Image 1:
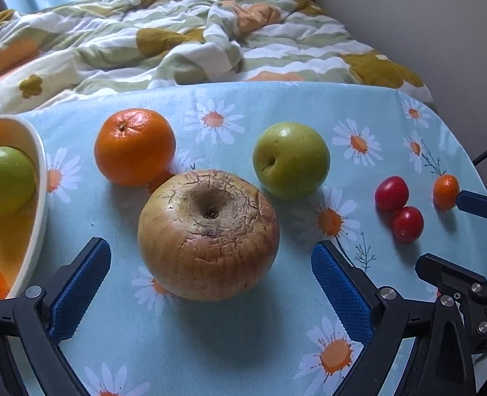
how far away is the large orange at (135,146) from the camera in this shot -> 13.7 centimeters
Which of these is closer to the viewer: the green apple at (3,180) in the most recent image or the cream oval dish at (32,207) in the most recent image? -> The green apple
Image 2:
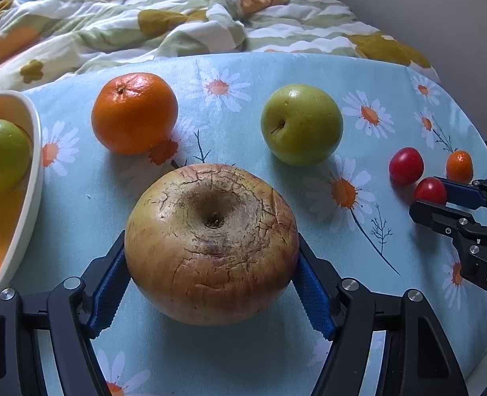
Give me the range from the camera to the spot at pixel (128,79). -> 12.7 centimeters
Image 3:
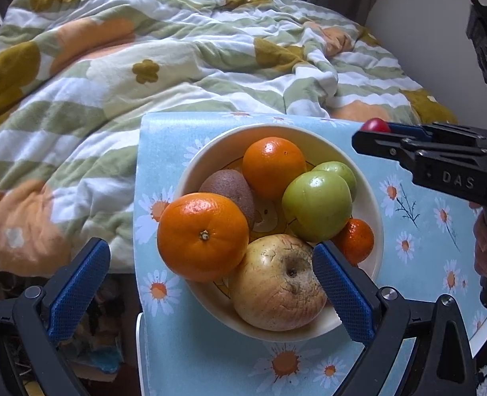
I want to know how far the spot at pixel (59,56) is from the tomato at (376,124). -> 66.5 centimeters
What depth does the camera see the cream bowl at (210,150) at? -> 21.1 centimeters
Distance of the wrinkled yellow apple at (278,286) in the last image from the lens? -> 14.2 centimeters
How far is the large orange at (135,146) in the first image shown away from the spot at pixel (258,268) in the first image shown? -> 10.1 centimeters
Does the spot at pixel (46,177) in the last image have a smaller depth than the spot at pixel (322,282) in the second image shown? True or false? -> False
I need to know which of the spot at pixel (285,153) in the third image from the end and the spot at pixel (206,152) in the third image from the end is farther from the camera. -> The spot at pixel (206,152) in the third image from the end
